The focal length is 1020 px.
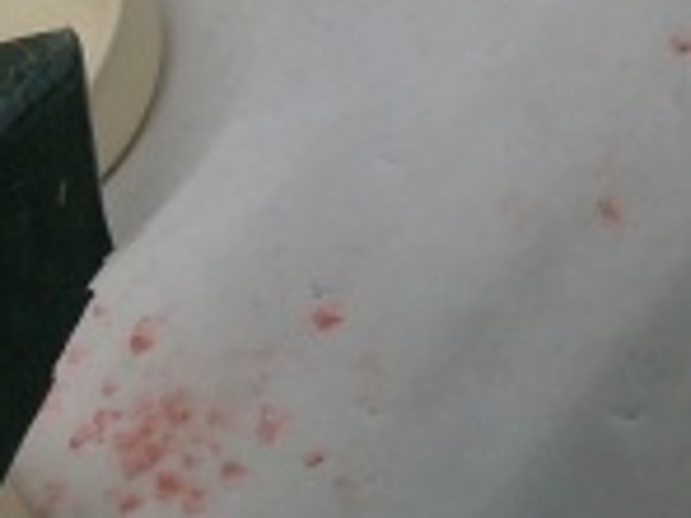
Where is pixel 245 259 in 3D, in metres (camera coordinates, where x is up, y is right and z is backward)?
(0.000, -0.016, -0.168)

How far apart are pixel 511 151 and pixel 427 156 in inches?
0.54

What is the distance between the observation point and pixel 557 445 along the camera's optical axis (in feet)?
0.454

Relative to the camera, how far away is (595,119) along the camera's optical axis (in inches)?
6.02

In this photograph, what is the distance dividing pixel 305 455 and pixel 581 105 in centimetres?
6.7

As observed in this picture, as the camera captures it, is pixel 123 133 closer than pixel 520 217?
No

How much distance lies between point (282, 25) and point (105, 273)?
0.177 ft

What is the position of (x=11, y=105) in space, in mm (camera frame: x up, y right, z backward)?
(14, -30, -92)

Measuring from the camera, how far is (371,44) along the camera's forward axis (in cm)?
17.4

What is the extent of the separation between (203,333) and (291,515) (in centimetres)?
3.3

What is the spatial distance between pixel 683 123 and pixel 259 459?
0.080 metres

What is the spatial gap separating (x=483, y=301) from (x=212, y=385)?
0.045 m

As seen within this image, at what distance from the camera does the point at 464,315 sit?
0.492ft

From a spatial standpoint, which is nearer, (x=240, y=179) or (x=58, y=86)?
(x=58, y=86)

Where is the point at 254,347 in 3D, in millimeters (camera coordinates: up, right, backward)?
(-13, -14, -162)

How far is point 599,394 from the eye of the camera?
0.454ft

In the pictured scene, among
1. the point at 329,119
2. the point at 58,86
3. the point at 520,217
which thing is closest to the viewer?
the point at 58,86

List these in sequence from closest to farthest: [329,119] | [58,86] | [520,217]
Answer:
[58,86] < [520,217] < [329,119]

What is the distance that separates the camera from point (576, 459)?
13.7 centimetres

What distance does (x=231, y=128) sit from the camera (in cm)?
17.9

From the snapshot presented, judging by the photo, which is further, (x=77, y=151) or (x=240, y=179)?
(x=240, y=179)

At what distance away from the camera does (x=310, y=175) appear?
0.555 feet

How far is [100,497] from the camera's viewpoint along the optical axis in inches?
6.39
